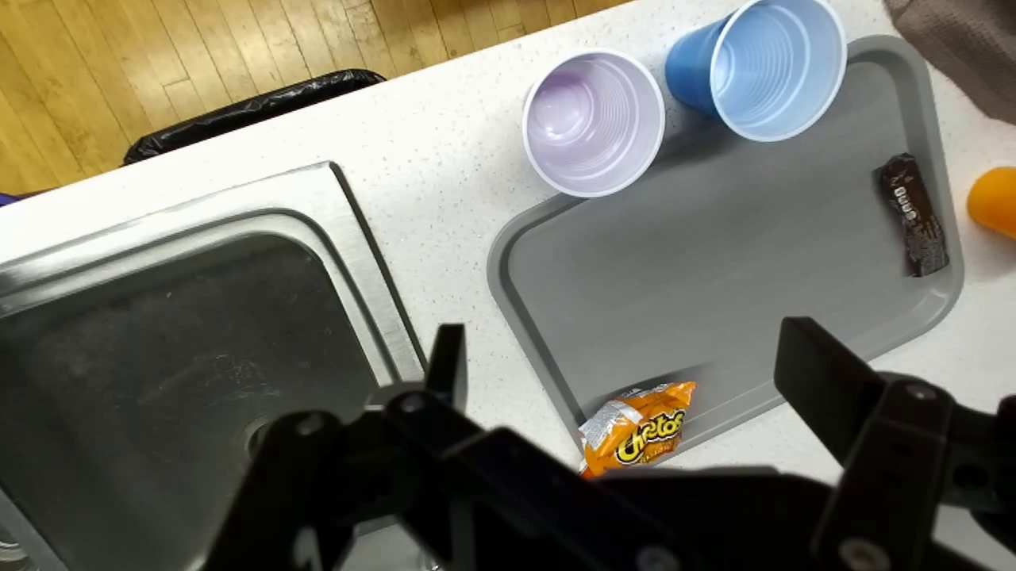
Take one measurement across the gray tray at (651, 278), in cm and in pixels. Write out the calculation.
Physical span ~ 41.2 cm
Edges: (529, 358), (942, 155)
Span in pixels = sqrt((942 - 529)**2 + (358 - 155)**2) = 460 px
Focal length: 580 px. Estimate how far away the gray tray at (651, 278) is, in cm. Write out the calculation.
Distance = focal length * physical span / span in pixels = 580 * 41.2 / 460 = 51.9 cm
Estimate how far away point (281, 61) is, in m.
1.225
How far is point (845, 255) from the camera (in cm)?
55.2
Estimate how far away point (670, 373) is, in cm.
57.5
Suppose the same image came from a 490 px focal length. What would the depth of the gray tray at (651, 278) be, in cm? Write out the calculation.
Distance = focal length * physical span / span in pixels = 490 * 41.2 / 460 = 43.9 cm
